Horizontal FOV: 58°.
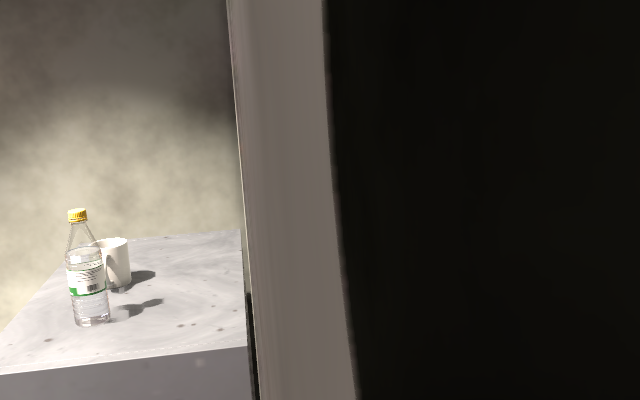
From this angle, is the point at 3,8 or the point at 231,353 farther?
the point at 3,8

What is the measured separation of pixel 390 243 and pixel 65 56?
1.538 m

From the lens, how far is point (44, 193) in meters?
1.739

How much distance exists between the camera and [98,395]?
94.8cm

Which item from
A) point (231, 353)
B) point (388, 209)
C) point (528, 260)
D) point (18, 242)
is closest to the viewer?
point (528, 260)

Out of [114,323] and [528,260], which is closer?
[528,260]

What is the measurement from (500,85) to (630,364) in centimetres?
11.2

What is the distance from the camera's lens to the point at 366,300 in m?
0.524

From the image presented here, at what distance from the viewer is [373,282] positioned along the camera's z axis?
48.8 cm

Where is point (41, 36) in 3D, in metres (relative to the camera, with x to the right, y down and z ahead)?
(-0.790, -0.464, 1.648)

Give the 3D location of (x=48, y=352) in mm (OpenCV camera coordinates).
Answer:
(-458, 257, 981)

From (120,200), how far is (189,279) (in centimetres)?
60.5

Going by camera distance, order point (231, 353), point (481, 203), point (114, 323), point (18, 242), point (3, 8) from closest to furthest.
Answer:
point (481, 203) → point (231, 353) → point (114, 323) → point (3, 8) → point (18, 242)

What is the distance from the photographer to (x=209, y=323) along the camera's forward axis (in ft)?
3.476

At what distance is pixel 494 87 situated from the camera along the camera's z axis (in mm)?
231

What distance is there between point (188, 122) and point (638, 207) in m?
1.692

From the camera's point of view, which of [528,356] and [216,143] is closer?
[528,356]

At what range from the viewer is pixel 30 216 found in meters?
1.747

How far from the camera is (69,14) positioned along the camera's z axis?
5.401 feet

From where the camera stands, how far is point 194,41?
171.1 cm

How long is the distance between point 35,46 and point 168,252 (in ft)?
2.373

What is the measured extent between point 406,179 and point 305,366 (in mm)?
333

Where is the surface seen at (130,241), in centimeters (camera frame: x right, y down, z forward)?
(-52.9, 11.6, 162.1)
